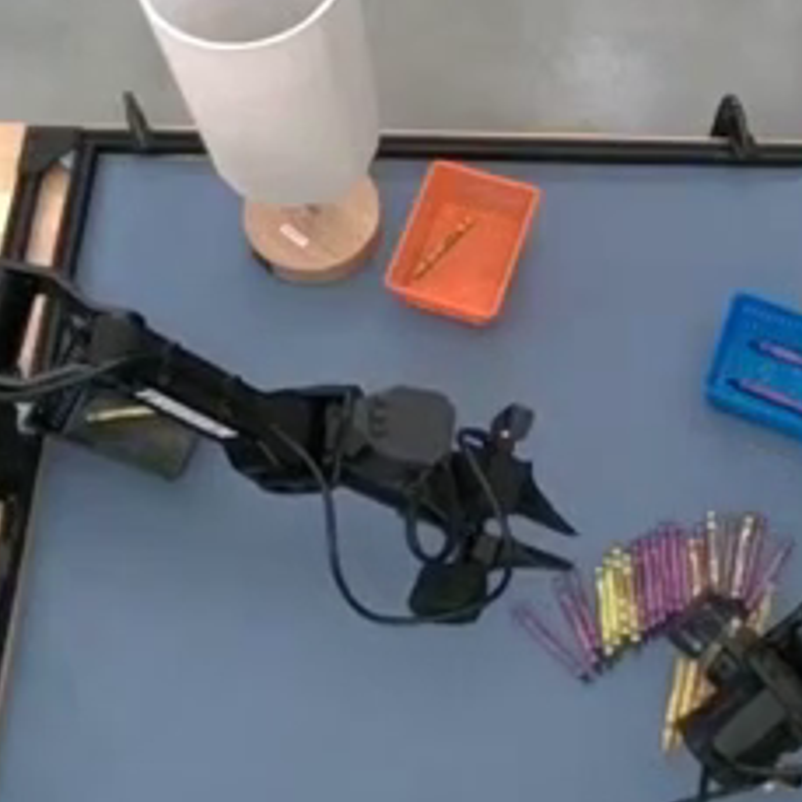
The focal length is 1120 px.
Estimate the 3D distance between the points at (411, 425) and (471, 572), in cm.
13.4
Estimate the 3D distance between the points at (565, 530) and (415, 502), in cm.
13.5
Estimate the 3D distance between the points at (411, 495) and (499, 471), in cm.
8.1
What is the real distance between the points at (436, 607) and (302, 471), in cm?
14.8
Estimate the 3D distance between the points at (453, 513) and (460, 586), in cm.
5.6
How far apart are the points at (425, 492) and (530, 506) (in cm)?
10.0
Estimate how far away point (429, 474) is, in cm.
87.4
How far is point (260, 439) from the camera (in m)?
0.821
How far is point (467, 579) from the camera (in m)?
0.851
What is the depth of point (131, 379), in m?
0.725
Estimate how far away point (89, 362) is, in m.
0.715
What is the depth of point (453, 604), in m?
0.843
